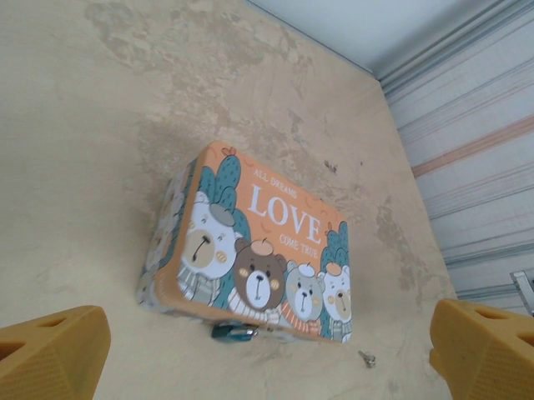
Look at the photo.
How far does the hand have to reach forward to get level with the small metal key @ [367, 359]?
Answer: 20.3 centimeters
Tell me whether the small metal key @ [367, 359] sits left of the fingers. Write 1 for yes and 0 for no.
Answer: 0
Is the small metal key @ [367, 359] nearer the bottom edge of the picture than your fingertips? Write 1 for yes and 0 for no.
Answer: 1
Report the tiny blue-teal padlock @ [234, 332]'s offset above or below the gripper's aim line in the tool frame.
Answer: Down 13.9 centimeters
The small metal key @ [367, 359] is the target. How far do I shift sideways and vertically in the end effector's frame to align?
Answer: Right 12.6 centimeters; down 28.4 centimeters
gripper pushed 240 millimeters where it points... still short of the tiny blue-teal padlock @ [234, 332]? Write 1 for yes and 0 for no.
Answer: 0
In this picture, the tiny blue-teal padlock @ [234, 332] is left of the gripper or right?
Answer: Left
